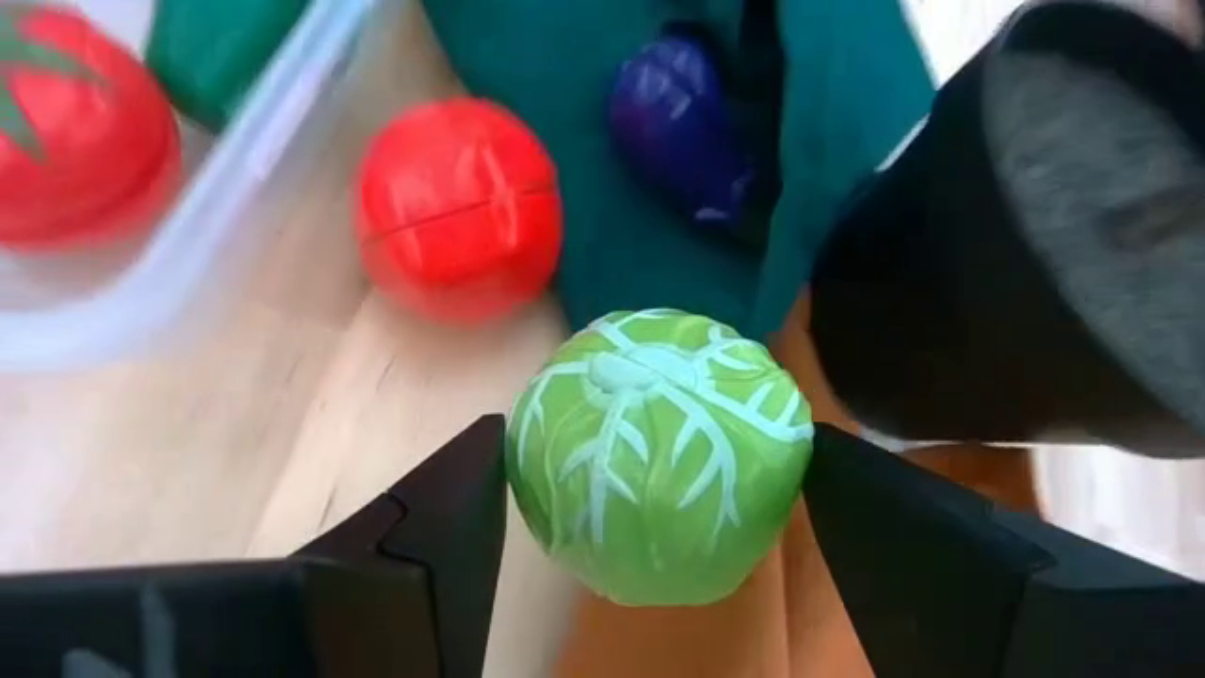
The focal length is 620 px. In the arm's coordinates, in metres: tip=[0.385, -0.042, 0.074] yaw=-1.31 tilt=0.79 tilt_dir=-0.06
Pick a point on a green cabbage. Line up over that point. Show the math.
Green cabbage: at (656, 452)
Where the gripper would land: (658, 446)
Gap right in the picture ~ -0.007 m
Gap up in the picture ~ -0.004 m
Picture right, in the arm's axes = (cos(yaw), sin(yaw)) = (cos(-1.31), sin(-1.31)) = (0.258, -0.966)
Picture up, in the arm's axes = (-sin(yaw), cos(yaw)) = (0.966, 0.258)
Move = gap right * picture right + gap up * picture up = -0.007 * (0.258, -0.966) + (-0.004) * (0.966, 0.258) = (-0.006, 0.006) m
Target = tip + move = (0.385, -0.042) + (-0.006, 0.006) = (0.379, -0.036) m
Length of the move = sqrt((-0.006)**2 + 0.006**2) = 0.008 m
Lined up already (within 0.02 m)? 0.008 < 0.02, so yes
